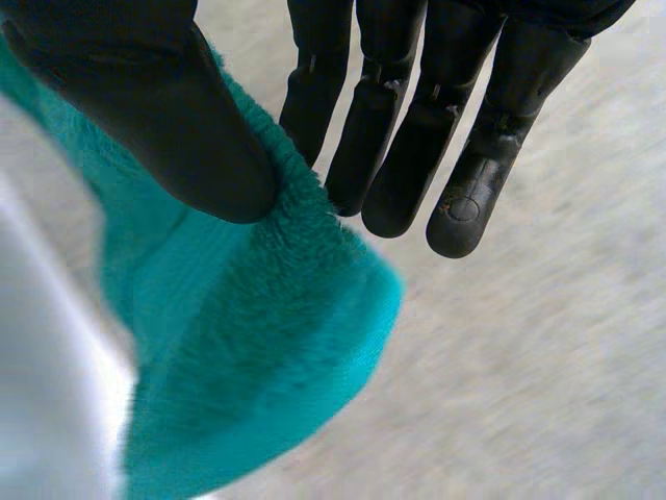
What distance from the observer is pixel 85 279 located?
0.571 m

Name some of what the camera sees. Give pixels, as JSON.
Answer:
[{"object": "towel", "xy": [251, 355]}]

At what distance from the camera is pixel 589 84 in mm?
556

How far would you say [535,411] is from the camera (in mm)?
510

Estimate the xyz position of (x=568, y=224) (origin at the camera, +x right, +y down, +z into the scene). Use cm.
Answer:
(31.4, -2.9, 53.5)

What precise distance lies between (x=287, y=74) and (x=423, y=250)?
31.7cm

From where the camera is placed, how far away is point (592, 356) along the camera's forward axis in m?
0.513

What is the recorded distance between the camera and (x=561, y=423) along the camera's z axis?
0.506m

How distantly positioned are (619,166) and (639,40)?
0.598 feet

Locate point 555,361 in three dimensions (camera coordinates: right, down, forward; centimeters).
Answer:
(28.6, 14.6, 51.6)

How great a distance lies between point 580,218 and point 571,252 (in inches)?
1.86

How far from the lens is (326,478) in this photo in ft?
1.694

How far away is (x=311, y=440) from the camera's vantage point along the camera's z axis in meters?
0.524

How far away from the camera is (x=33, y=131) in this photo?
604mm

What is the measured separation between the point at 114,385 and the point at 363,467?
34.2cm
